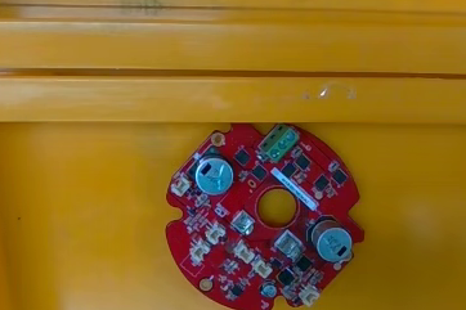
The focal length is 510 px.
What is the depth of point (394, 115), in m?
0.17
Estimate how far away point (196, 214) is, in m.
0.23
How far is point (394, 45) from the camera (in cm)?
16.2
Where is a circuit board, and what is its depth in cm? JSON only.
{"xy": [222, 241], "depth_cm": 23.8}
